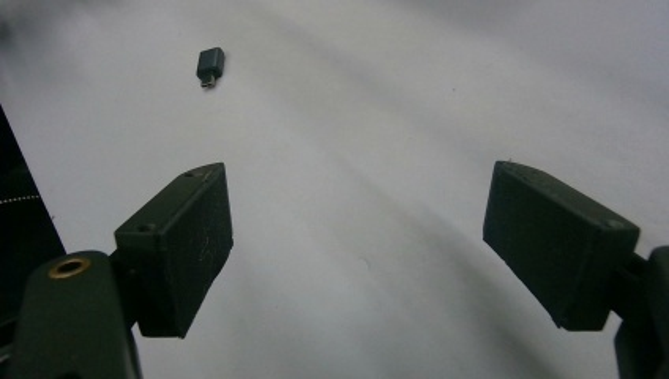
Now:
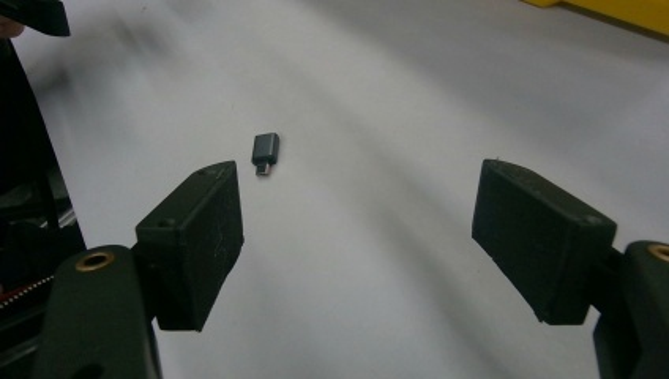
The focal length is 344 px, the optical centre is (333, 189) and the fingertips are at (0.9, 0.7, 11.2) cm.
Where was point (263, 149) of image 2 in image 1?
[207, 62]
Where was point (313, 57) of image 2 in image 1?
out of view
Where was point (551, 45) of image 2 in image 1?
out of view
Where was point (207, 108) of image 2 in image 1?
[154, 39]
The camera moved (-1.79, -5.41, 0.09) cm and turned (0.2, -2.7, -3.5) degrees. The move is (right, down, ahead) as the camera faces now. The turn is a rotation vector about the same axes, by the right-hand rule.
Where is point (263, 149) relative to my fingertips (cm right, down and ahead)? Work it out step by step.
In image 1: (207, 62)
Lens distortion: small
With the camera's turn undone = (207, 62) rotated by (-0.2, 2.7, 3.5) degrees = (233, 58)
Shift in y = 58 − 149 = -91 px
Pixels from centre = 58 − 189 = -131 px
Depth = (focal length × move down − pixels from centre × move ahead) / shift = (344 × (-5.41) − (-131) × 0.09) / (-91) = (-1861.04 − (-11.79)) / (-91) = -1849.25 / (-91) = 20.3 cm
Right of the camera = (x − centre x) × depth / focal length = (263 − 333) × 20.3 / 344 = -4.1 cm
Down from the camera = (y − centre y) × depth / focal length = (149 − 189) × 20.3 / 344 = -2.4 cm
From the fingertips = (right, down, depth) − fingertips = (-4.1, -2.4, 20.3) − (0.9, 0.7, 11.2) = (-5.0, -3.1, 9.1) cm
Would the fingertips close on that exact spot? no
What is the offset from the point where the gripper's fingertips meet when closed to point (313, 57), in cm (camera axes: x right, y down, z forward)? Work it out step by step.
In image 1: out of view, so can't triangulate
Depth ≈ 23.7 cm
Right of the camera = (x − centre x) × depth / focal length = (313 − 333) × 23.7 / 344 = -1.4 cm
Down from the camera = (y − centre y) × depth / focal length = (57 − 189) × 23.7 / 344 = -9.1 cm
From the fingertips = (right, down, depth) − fingertips = (-1.4, -9.1, 23.7) − (0.9, 0.7, 11.2) = (-2.3, -9.8, 12.5) cm
Would the fingertips close on that exact spot? no
